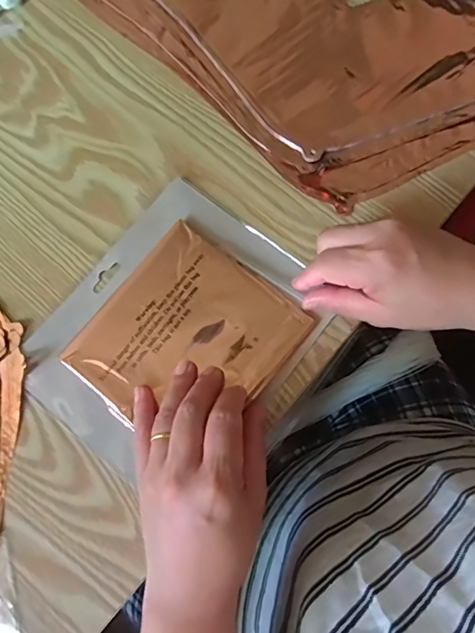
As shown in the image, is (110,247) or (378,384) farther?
(378,384)

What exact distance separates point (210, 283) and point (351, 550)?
8.16 inches

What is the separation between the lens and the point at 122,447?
32.7cm

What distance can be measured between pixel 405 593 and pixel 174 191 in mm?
309

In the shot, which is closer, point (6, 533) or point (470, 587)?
point (470, 587)

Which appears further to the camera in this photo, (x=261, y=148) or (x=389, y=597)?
(x=261, y=148)

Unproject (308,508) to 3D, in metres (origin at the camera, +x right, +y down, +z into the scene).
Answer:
(0.058, 0.155, 0.385)

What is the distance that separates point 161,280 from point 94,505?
6.29 inches

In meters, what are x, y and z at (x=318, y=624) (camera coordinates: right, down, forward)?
(0.048, 0.182, 0.284)

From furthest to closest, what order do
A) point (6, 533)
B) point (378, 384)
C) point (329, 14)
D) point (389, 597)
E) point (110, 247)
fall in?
point (378, 384) → point (329, 14) → point (110, 247) → point (6, 533) → point (389, 597)

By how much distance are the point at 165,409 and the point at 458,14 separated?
416 millimetres

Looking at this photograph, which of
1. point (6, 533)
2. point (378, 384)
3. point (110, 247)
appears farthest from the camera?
point (378, 384)

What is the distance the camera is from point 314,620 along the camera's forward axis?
287mm

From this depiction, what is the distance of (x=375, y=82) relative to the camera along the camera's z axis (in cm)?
38.9

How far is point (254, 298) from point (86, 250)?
137 millimetres

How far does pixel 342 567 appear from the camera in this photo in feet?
1.014

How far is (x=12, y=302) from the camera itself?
356mm

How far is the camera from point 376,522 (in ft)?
1.102

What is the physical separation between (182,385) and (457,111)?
31.3 centimetres

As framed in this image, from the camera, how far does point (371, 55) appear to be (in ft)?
1.303

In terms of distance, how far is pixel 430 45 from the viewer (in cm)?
39.6

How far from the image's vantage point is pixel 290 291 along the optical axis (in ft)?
1.133

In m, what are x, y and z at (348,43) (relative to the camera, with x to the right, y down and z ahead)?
(0.096, -0.234, 0.396)
